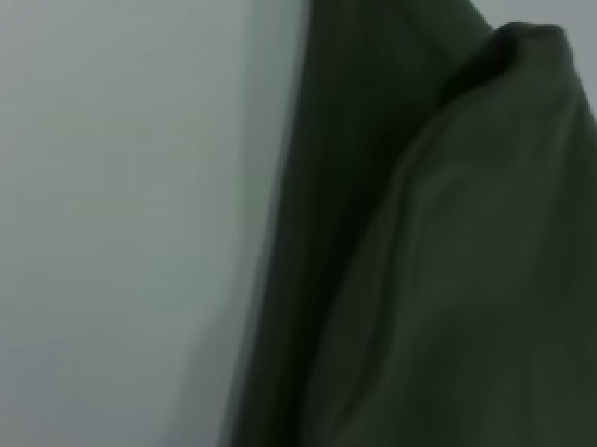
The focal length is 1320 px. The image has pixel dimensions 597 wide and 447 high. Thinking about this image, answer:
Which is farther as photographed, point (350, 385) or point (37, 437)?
point (350, 385)

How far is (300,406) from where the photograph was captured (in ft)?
0.73

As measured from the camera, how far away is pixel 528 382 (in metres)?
0.27

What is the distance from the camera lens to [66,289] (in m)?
0.19

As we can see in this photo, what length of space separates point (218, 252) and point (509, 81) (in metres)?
0.07

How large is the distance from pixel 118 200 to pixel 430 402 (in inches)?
2.83

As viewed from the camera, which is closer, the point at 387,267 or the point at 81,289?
the point at 81,289

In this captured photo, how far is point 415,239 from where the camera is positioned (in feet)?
0.77

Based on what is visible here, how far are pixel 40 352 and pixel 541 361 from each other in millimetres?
126

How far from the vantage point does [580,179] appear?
0.28m

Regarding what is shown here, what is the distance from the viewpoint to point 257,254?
232 millimetres

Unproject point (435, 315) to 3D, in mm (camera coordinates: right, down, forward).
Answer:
(25, 17, 245)

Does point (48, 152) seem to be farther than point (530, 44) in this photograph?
No

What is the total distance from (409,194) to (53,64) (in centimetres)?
6.9

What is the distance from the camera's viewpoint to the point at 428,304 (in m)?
0.24

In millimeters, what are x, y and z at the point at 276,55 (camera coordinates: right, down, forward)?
(-4, -32, 253)

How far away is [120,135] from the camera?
0.686 ft

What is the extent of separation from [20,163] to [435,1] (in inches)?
5.53

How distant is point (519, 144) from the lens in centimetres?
25.4

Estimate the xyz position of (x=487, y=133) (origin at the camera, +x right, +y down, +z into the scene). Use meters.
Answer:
(0.035, -0.017, 0.247)
